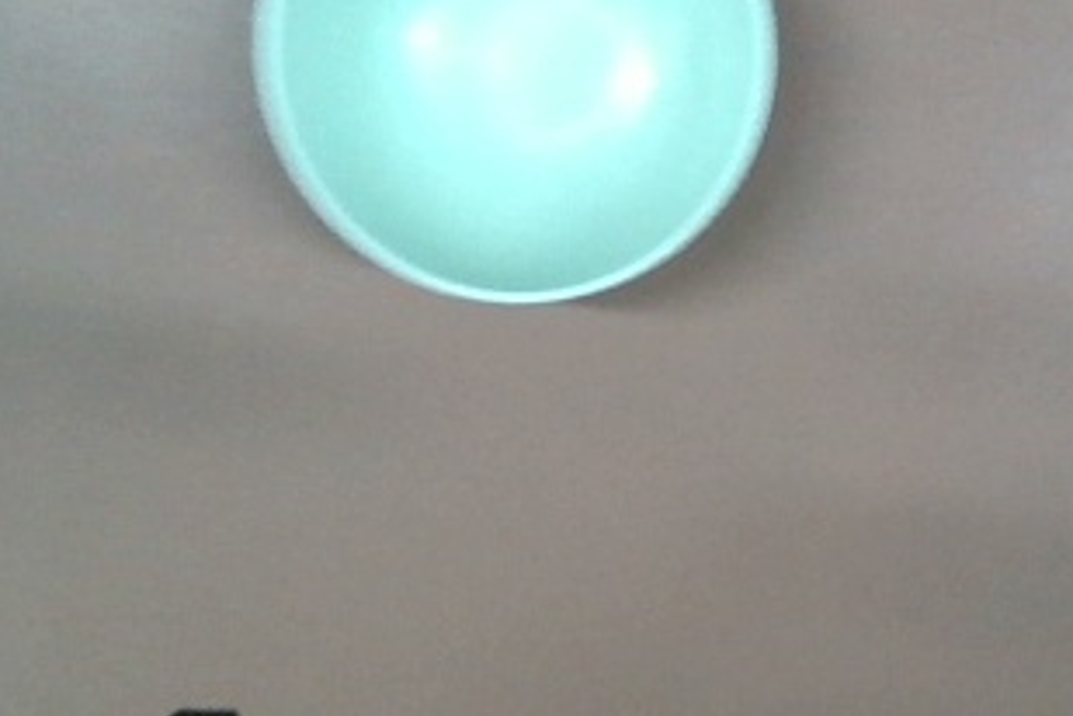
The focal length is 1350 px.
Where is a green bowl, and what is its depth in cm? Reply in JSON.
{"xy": [512, 26], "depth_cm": 40.3}
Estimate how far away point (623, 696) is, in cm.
43.4
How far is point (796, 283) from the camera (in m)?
0.424
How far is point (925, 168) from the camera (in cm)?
42.3
